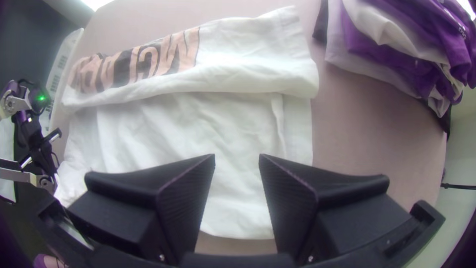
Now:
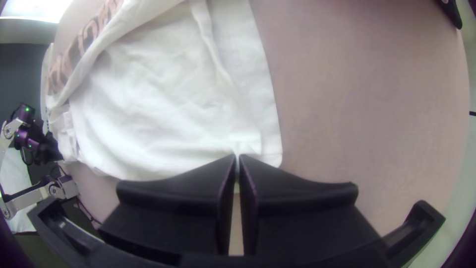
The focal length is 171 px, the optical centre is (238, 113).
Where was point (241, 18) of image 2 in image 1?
[303, 123]
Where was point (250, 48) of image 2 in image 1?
[304, 147]
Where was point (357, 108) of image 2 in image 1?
hidden
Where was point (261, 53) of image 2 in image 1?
[310, 152]
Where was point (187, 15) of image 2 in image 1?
[264, 103]
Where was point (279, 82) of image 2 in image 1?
hidden
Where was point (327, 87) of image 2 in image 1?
hidden
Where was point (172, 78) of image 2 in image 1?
[240, 149]
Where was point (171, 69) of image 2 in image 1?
[240, 142]
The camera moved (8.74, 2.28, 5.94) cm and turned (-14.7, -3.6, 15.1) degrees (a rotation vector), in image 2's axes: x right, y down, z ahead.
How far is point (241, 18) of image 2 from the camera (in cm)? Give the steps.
In image 1: (303, 123)
Lens distortion: too large to triangulate
Depth ~ 13.7 cm
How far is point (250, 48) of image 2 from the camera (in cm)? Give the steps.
In image 1: (304, 147)
Lens distortion: too large to triangulate
Depth ~ 13.8 cm
